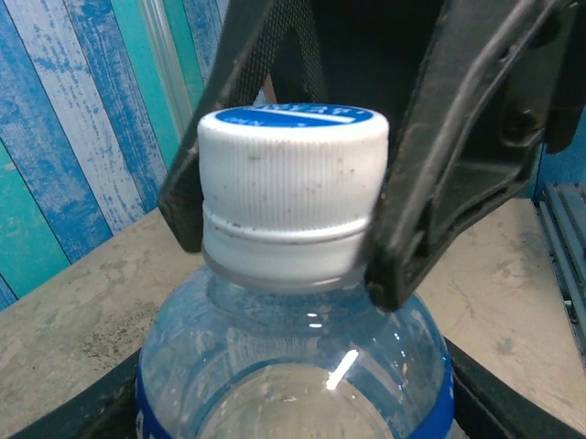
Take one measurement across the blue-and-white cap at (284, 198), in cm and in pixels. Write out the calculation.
True span: about 2.5 cm
Endpoints: (204, 198), (377, 198)
Apparent span = 377 - 204 = 173 px
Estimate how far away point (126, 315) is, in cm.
46.5
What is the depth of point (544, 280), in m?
0.408
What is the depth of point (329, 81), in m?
0.118
